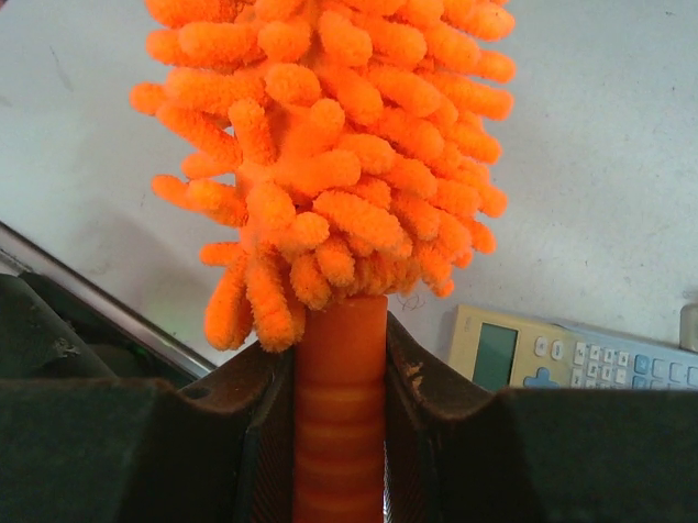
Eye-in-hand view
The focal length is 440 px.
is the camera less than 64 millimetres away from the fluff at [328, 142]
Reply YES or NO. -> NO.
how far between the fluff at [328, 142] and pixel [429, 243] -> Approx. 34 millimetres.
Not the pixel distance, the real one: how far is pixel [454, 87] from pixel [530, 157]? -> Approx. 234 millimetres.
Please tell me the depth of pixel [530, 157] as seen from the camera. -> Approx. 308 millimetres.
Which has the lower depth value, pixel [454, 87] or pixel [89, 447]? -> Pixel [89, 447].
